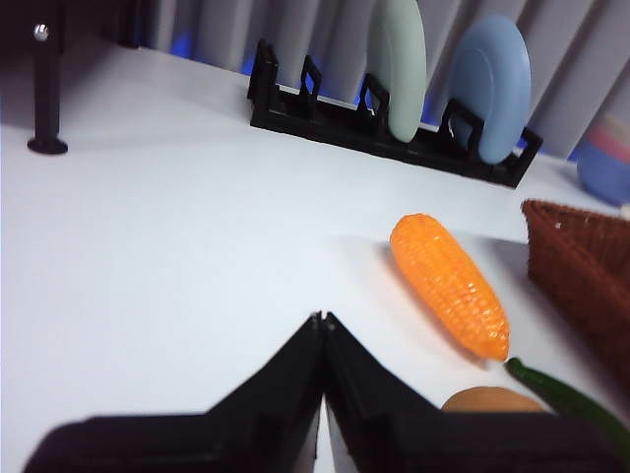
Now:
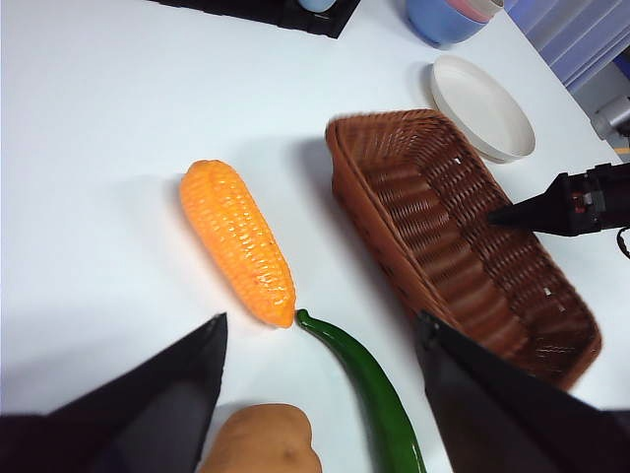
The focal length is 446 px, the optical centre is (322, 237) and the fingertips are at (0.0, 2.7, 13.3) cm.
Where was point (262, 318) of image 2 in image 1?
[471, 347]
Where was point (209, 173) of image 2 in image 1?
[417, 219]
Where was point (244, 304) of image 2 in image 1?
[451, 333]
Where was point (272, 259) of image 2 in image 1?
[480, 285]
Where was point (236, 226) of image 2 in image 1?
[444, 252]
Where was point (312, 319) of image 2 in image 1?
[525, 369]
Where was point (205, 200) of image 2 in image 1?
[414, 236]
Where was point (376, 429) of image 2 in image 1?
out of view
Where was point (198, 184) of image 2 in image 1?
[407, 225]
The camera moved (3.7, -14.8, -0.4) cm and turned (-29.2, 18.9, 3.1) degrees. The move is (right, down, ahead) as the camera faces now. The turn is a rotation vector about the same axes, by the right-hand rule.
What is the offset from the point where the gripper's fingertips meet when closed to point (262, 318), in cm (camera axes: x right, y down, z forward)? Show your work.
Same point in image 1: (471, 347)
Lens distortion: small
Corrected for the turn = (471, 347) rotated by (29.2, -18.9, -3.1) degrees = (316, 109)
Disparity in y = 109 - 318 = -209 px
Pixels from centre = 109 - 237 = -128 px
Depth = (focal length * move down - pixels from centre * move ahead) / disparity = (446 * (-14.8) - (-128) * (-0.4)) / (-209) = (-6600.8 - 51.2) / (-209) = -6652 / (-209) = 31.8 cm
Right of the camera = (x - centre x) * depth / focal length = (262 - 322) * 31.8 / 446 = -4.3 cm
Down from the camera = (y - centre y) * depth / focal length = (318 - 237) * 31.8 / 446 = 5.8 cm
From the fingertips = (right, down, depth) - fingertips = (-4.3, 5.8, 31.8) - (0.0, 2.7, 13.3) = (-4.3, 3.1, 18.5) cm
Would the fingertips close on that exact spot? no
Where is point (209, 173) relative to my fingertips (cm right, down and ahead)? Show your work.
Same point in image 1: (417, 219)
Lens distortion: small
Corrected for the turn = (417, 219) rotated by (29.2, -18.9, -3.1) degrees = (260, -38)
Disparity in y = -38 - 173 = -211 px
Pixels from centre = -38 - 237 = -275 px
Depth = (focal length * move down - pixels from centre * move ahead) / disparity = (446 * (-14.8) - (-275) * (-0.4)) / (-211) = (-6600.8 - 110) / (-211) = -6710.8 / (-211) = 31.8 cm
Right of the camera = (x - centre x) * depth / focal length = (209 - 322) * 31.8 / 446 = -8.1 cm
Down from the camera = (y - centre y) * depth / focal length = (173 - 237) * 31.8 / 446 = -4.6 cm
From the fingertips = (right, down, depth) - fingertips = (-8.1, -4.6, 31.8) - (0.0, 2.7, 13.3) = (-8.1, -7.3, 18.5) cm
Would the fingertips close on that exact spot? no
